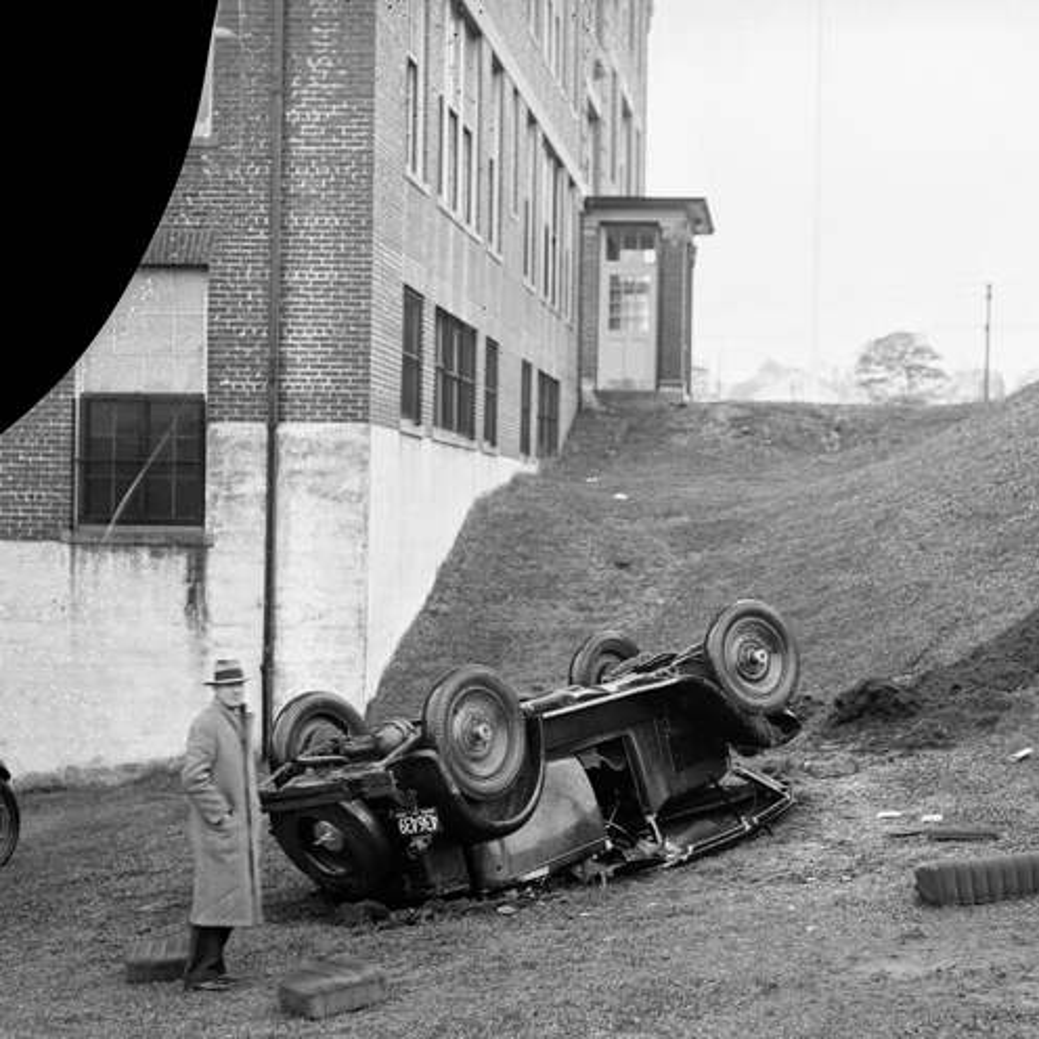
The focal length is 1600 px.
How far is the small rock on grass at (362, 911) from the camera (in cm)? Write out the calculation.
Edges: (334, 913), (390, 913)
Physical size: about 38.1 cm
Size in the image = 390 - 334 = 56 px
Distance = focal length * physical size / size in the image = 1600 * 38.1 / 56 = 1088.6 cm
